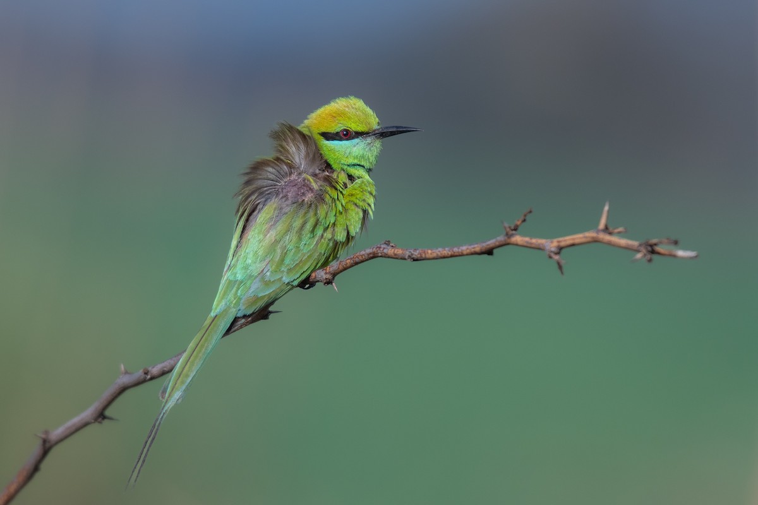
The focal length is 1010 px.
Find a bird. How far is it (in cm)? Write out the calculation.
Pixel: (287, 223)
Edges: (129, 484), (366, 105)
Apparent size = sqrt((366 - 129)**2 + (484 - 105)**2) = 447 px
Actual size ~ 19.5 cm
Distance = focal length * actual size / apparent size = 1010 * 19.5 / 447 = 44.1 cm
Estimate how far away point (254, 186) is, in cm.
44.1
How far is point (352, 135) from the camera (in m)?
0.478
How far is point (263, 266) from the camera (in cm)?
42.1
